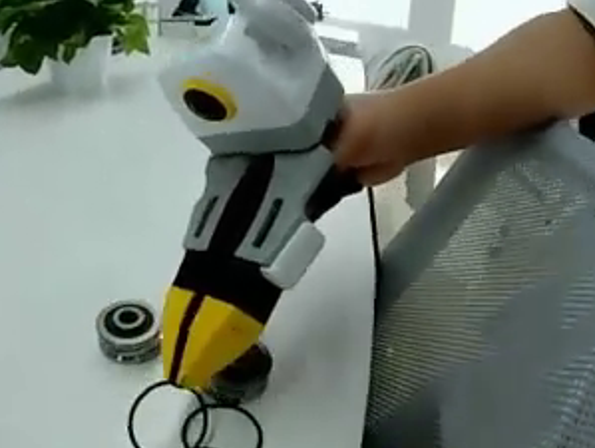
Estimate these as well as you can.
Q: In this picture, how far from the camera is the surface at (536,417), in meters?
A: 0.159
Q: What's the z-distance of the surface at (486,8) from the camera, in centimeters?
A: 491.3
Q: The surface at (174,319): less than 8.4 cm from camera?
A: no
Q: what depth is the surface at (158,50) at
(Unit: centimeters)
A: 142.7
